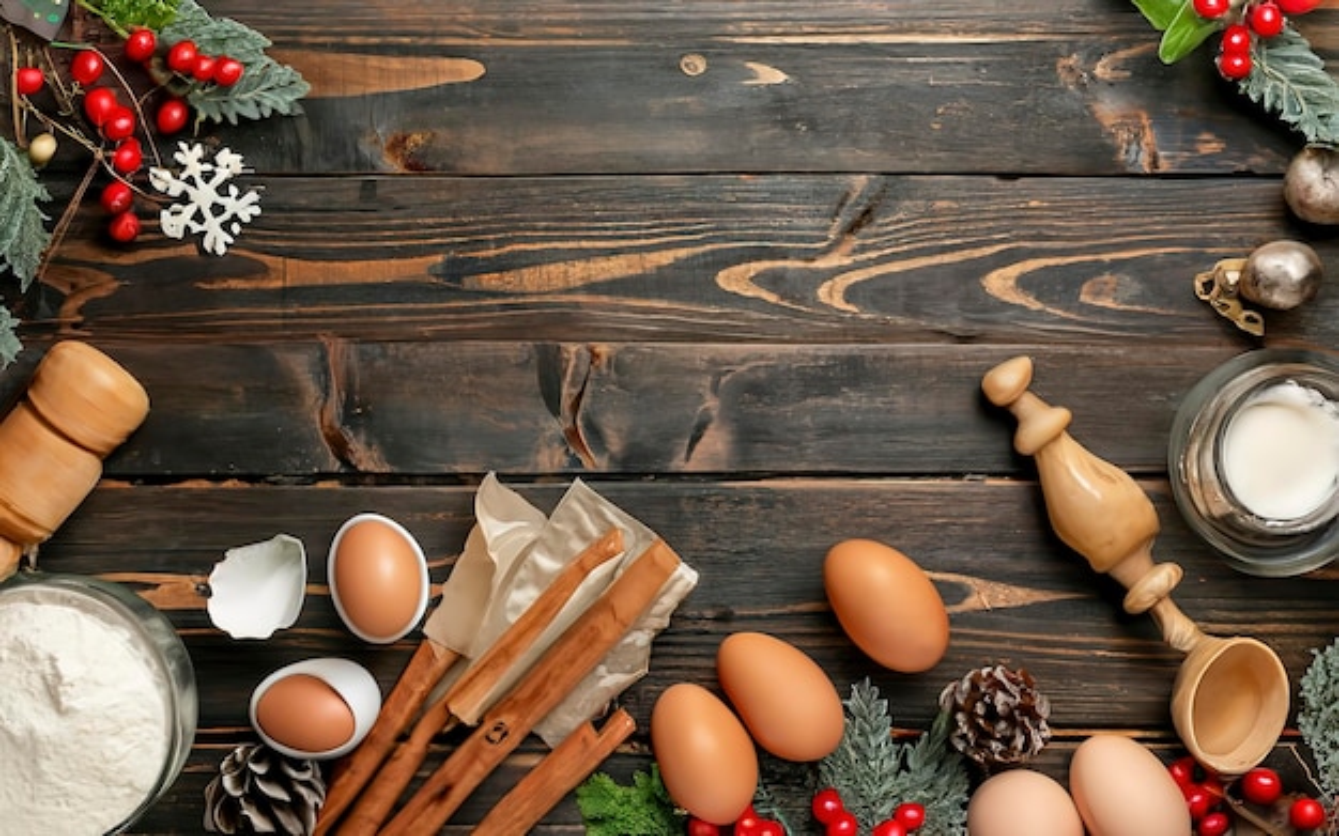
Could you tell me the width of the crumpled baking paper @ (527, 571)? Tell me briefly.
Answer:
Best guess: 86 millimeters.
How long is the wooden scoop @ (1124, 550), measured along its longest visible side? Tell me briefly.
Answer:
I'd say 181 millimeters.
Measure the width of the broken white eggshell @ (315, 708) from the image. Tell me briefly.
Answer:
Looks like 38 millimeters.
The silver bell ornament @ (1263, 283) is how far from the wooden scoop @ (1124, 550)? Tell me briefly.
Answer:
Roughly 116 millimeters in a straight line.
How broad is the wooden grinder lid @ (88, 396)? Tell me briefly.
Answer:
Maybe 43 millimeters.
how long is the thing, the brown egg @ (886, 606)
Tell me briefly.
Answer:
I'd guess 58 millimeters.
